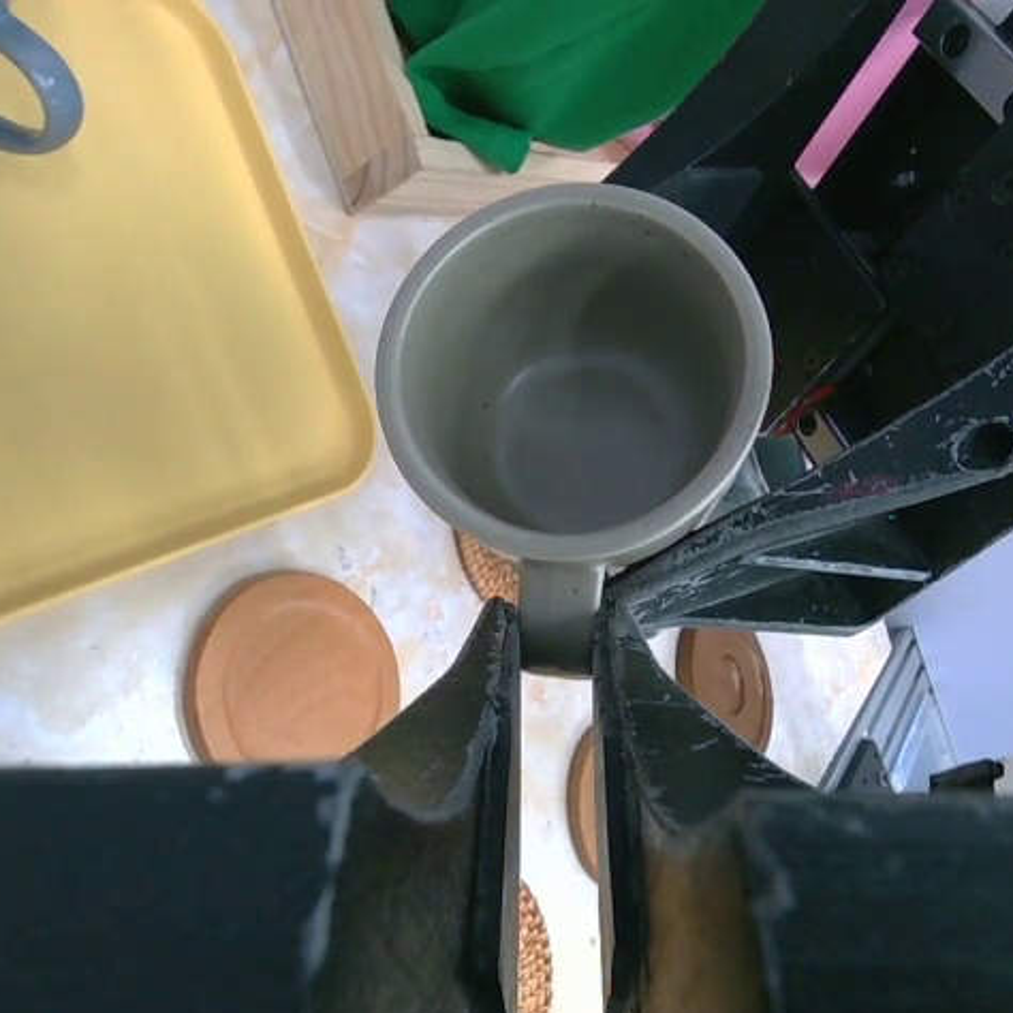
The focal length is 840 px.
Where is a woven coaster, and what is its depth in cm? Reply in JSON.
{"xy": [492, 575], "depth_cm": 40.9}
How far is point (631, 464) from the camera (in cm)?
16.9
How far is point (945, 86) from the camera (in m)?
0.172
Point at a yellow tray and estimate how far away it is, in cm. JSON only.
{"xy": [112, 383], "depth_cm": 28.7}
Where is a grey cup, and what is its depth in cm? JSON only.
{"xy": [573, 357], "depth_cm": 17.4}
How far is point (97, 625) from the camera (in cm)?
26.8
